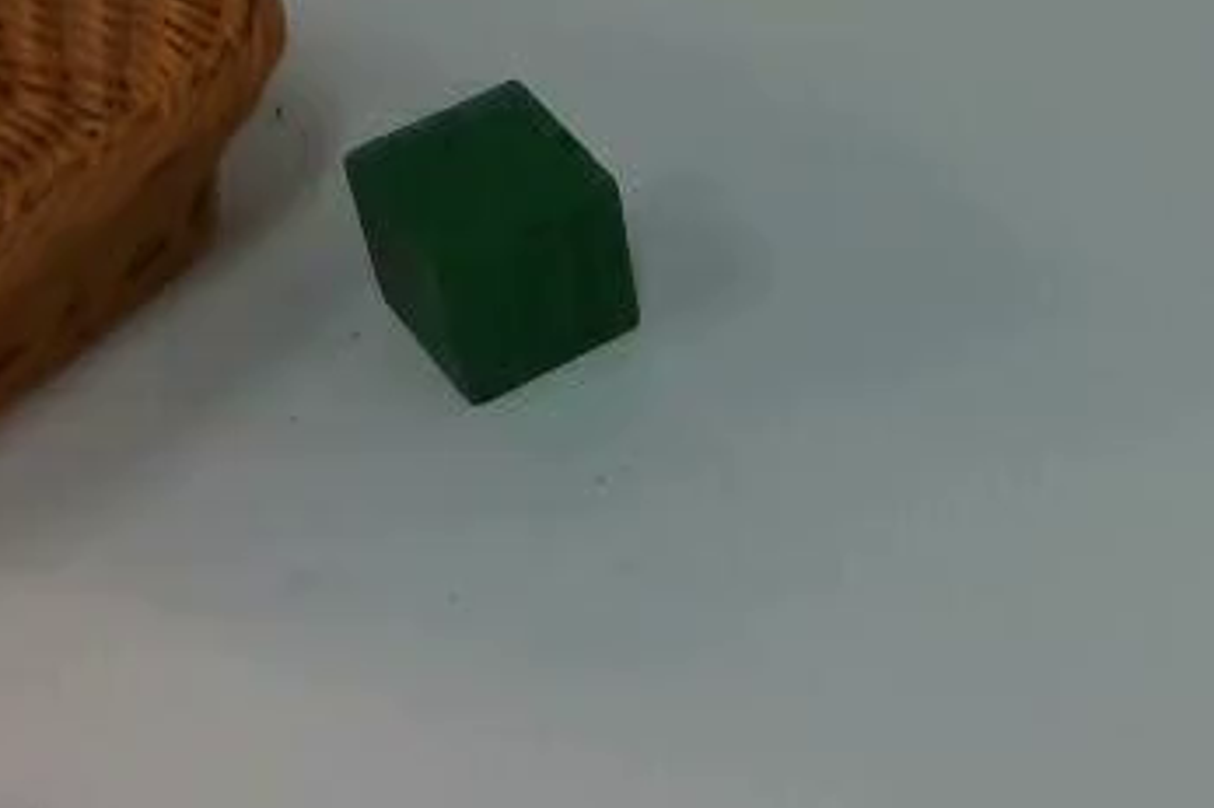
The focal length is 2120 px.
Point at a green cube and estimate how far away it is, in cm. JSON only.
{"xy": [488, 208], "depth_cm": 49.9}
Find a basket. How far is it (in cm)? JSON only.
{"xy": [36, 64], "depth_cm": 59.4}
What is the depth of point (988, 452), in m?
0.515
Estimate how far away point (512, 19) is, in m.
0.627
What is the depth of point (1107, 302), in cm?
54.8
